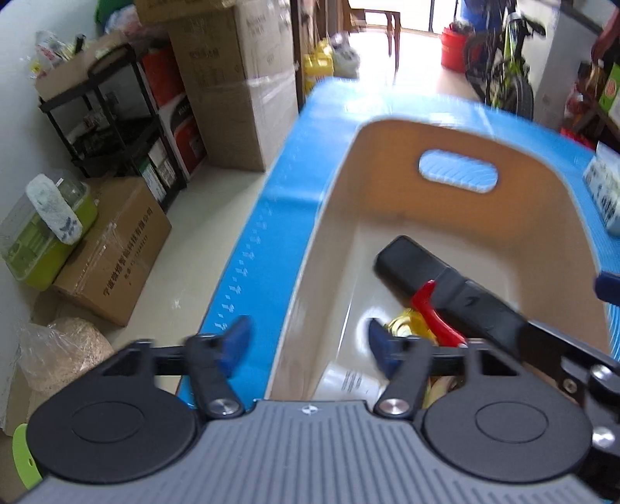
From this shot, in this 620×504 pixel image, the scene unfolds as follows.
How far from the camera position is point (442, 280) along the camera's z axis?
21.6cm

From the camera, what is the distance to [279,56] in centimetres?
82.4

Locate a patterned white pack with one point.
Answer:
(604, 194)

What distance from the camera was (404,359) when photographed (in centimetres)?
8.4

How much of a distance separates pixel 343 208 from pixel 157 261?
0.806m

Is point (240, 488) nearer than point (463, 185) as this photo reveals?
Yes

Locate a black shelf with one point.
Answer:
[112, 116]

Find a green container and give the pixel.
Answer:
[42,240]

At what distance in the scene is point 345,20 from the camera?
1.365 m

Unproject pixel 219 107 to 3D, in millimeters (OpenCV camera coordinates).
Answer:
(-294, -466, 808)

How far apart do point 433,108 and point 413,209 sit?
0.918 feet

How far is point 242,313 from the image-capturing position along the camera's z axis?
245mm

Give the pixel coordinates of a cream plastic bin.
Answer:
[340,186]

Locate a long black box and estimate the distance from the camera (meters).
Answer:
(445, 283), 0.214 meters

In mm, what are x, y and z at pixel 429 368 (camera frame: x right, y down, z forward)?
(35, 34, 76)

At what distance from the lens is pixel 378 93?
464 millimetres

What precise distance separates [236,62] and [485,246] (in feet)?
2.520

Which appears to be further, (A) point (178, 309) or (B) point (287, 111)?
(B) point (287, 111)

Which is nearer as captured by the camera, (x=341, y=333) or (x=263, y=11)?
(x=341, y=333)

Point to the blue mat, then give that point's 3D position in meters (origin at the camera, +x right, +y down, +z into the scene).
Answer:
[295,163], at (-0.021, -0.114, 0.354)

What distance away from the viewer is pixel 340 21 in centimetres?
137.9

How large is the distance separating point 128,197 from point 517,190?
844mm

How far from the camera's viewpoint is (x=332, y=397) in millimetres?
175
